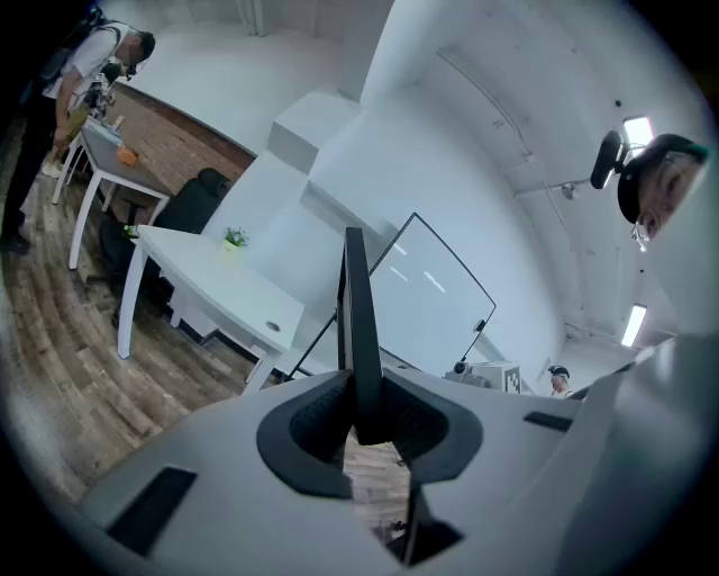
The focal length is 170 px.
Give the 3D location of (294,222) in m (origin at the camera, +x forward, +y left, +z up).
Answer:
(1.192, 0.500, 0.484)

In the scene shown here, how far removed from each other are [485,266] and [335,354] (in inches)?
65.12

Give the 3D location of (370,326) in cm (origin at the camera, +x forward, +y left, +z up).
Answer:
(10.4, -0.6, -2.5)

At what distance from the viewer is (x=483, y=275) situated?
1.459 metres

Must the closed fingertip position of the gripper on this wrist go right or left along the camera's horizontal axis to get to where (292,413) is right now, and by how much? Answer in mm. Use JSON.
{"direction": "left", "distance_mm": 35}

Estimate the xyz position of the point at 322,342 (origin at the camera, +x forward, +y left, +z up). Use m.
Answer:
(1.360, 0.318, -0.471)

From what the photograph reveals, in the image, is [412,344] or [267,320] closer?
[267,320]

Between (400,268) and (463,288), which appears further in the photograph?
(463,288)

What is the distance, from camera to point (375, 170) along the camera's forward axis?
1118mm

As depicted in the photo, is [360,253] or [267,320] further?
[267,320]

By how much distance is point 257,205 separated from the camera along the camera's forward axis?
0.959 metres

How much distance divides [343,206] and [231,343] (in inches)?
56.48

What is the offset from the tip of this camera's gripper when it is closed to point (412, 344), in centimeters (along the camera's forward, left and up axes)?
(109.3, -37.8, -38.5)

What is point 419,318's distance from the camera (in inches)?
46.55

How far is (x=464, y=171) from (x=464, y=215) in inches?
17.57

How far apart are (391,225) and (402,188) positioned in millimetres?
320

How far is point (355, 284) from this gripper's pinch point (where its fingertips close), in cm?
5.7

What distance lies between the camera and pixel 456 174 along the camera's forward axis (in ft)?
4.131

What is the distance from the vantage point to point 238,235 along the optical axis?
85.4 centimetres

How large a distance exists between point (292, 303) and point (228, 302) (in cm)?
50.5

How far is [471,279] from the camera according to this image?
1240 millimetres

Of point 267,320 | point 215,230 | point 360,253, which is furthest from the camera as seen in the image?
point 215,230

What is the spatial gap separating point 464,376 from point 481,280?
5.326 feet

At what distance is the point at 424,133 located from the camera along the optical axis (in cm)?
114.9

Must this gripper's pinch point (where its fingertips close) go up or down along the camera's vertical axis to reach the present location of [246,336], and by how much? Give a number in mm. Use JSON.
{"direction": "down", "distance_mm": 133}

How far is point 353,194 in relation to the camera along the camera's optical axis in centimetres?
110.6

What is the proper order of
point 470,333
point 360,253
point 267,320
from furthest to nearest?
point 470,333, point 267,320, point 360,253
